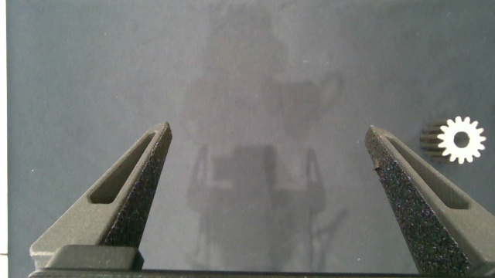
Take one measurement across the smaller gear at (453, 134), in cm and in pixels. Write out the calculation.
Real span ≈ 3.7 cm
Edges: (453, 120), (453, 161)
Apparent span = 161 − 120 = 41 px
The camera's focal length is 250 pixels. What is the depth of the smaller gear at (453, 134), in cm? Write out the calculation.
Depth = focal length × real span / apparent span = 250 × 3.7 / 41 = 22.6 cm
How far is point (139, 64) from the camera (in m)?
0.253
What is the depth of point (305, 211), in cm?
25.0
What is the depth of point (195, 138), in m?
0.252
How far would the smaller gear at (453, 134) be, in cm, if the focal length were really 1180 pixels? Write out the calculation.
Depth = focal length × real span / apparent span = 1180 × 3.7 / 41 = 106.5 cm
